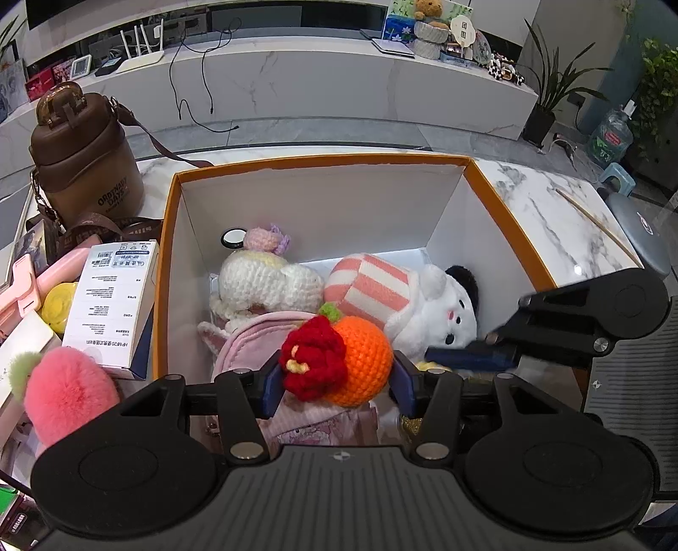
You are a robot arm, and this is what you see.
Question: What's the distance from my viewpoint to the orange knitted fruit?
Answer: approximately 12.9 centimeters

Question: Please tell me the depth of the orange box at column 163, row 271 as seen from the camera.
Answer: approximately 13.6 centimeters

Question: Do you see a brown bottle anywhere? Yes or no?
Answer: yes

